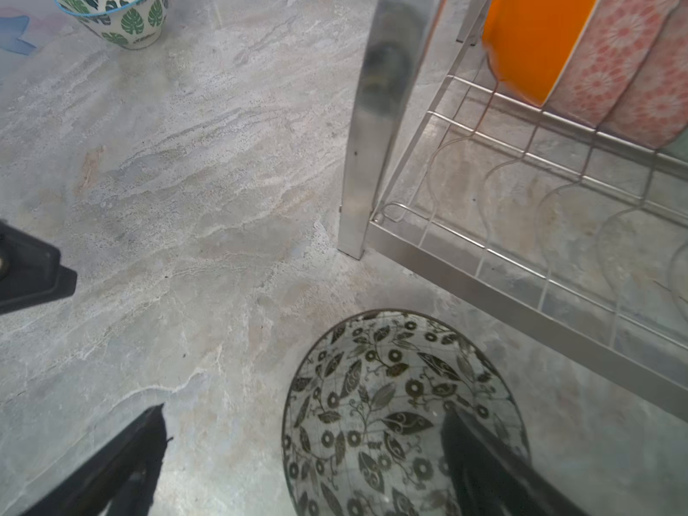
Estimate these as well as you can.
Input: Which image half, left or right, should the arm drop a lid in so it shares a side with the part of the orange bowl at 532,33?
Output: right
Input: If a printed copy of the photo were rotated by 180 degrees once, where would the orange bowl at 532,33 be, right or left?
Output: left
